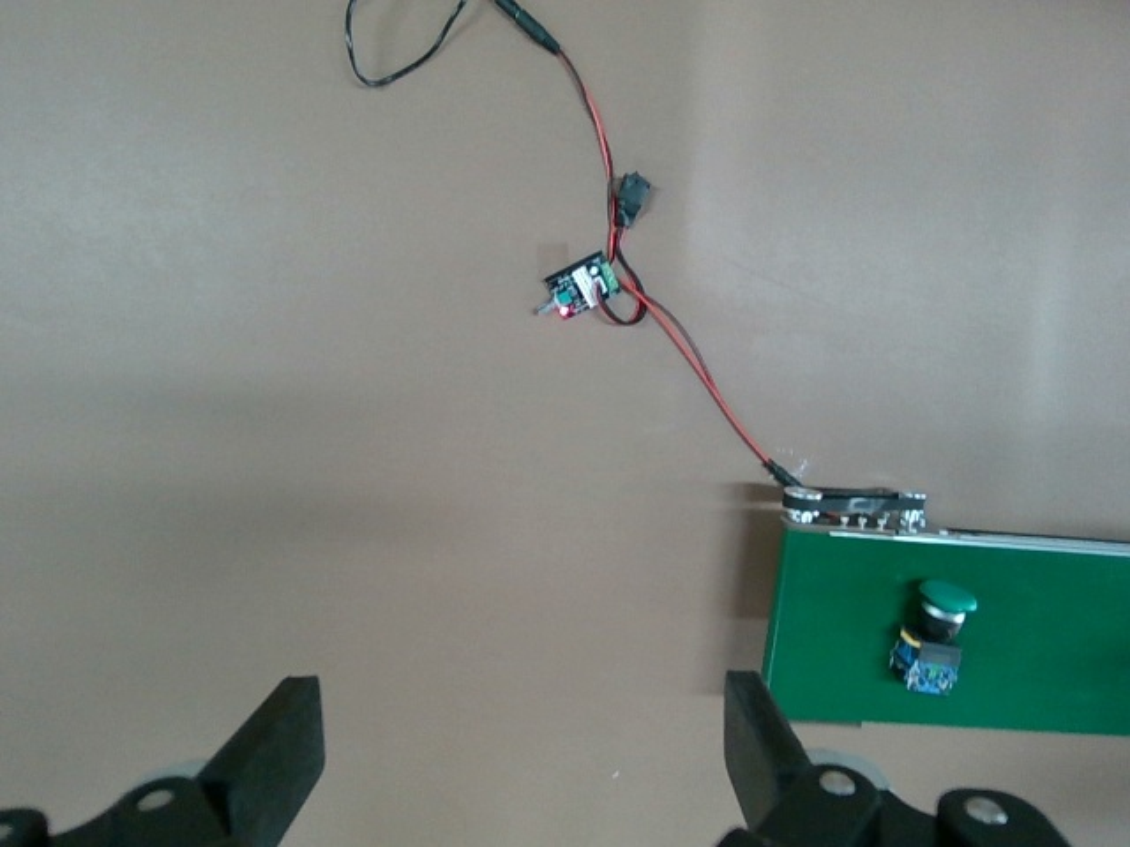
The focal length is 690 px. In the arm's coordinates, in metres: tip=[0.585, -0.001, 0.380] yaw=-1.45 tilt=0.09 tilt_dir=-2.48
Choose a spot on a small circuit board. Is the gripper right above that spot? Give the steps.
Small circuit board: pixel (578, 286)
Spot straight below the gripper: (534, 429)
Error right in the image ≈ 0.036 m
Error up in the image ≈ 0.109 m
Image right, in the arm's axes = (cos(yaw), sin(yaw)) = (cos(-1.45), sin(-1.45)) = (0.121, -0.993)
Image up, in the arm's axes = (-sin(yaw), cos(yaw)) = (0.993, 0.121)
Move = error right × image right + error up × image up = 0.036 × (0.121, -0.993) + 0.109 × (0.993, 0.121) = (0.113, -0.023) m
Target = tip + move = (0.585, -0.001) + (0.113, -0.023) = (0.698, -0.024) m
Distance to move = √(0.113² + (-0.023)²) = 0.115 m
Lined up (within 0.02 m)? 0.115 ≥ 0.02, so no
